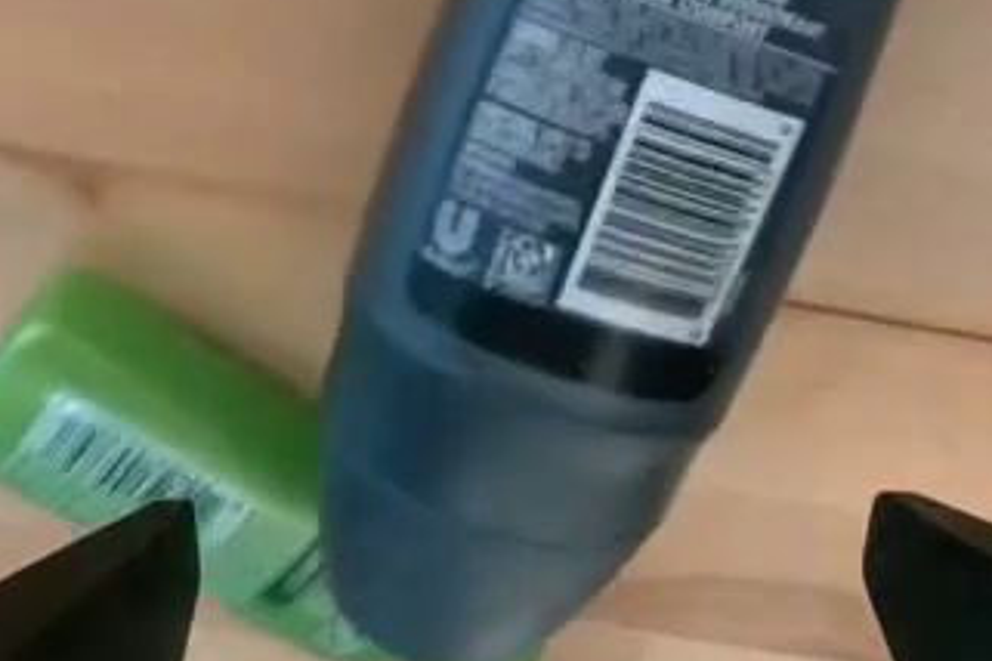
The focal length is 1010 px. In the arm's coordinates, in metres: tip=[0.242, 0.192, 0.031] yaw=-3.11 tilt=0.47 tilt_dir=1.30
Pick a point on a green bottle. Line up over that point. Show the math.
Green bottle: pixel (118, 415)
Spot straight below the gripper: (561, 558)
Gap right in the image ≈ -0.061 m
Gap up in the image ≈ -0.011 m (measured parallel to the ground, though from here the point appears above the landing spot)
Image right, in the arm's axes = (cos(yaw), sin(yaw)) = (cos(-3.11), sin(-3.11)) = (-1.000, -0.032)
Image up, in the arm's axes = (-sin(yaw), cos(yaw)) = (0.032, -1.000)
Move = gap right × image right + gap up × image up = -0.061 × (-1.000, -0.032) + (-0.011) × (0.032, -1.000) = (0.061, 0.013) m
Goal = tip + move = (0.242, 0.192) + (0.061, 0.013) = (0.303, 0.205) m
Length of the move = √(0.061² + 0.013²) = 0.062 m
Already lined up (within 0.02 m)? 0.062 ≥ 0.02, so no
